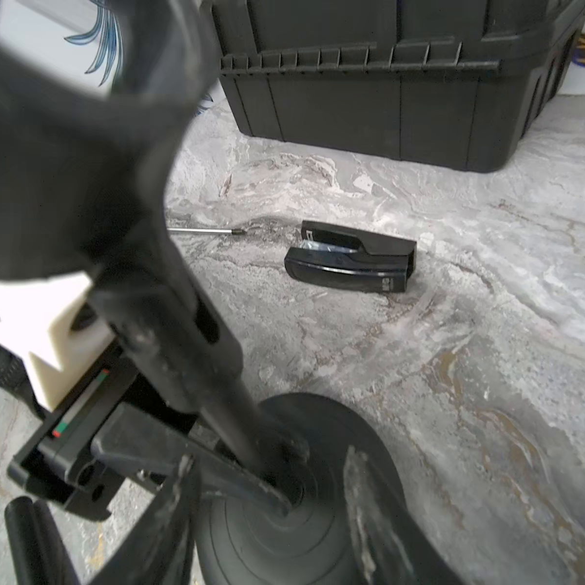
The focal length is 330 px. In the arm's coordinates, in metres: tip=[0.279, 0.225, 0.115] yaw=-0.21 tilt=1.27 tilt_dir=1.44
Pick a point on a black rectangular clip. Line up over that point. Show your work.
Black rectangular clip: pixel (350, 259)
Where the gripper would land: (326, 545)
Offset right in the image ~ 0.040 m
Offset up in the image ~ 0.171 m
Image right, in the arm's axes = (cos(yaw), sin(yaw)) = (cos(-0.21), sin(-0.21)) = (0.978, -0.208)
Image up, in the arm's axes = (-sin(yaw), cos(yaw)) = (0.208, 0.978)
Move = offset right * image right + offset up * image up = 0.040 * (0.978, -0.208) + 0.171 * (0.208, 0.978) = (0.075, 0.159) m
New position = tip + move = (0.279, 0.225) + (0.075, 0.159) = (0.354, 0.384) m
Distance to move = sqrt(0.075**2 + 0.159**2) = 0.176 m
Lined up already (within 0.02 m)? 0.176 >= 0.02, so no
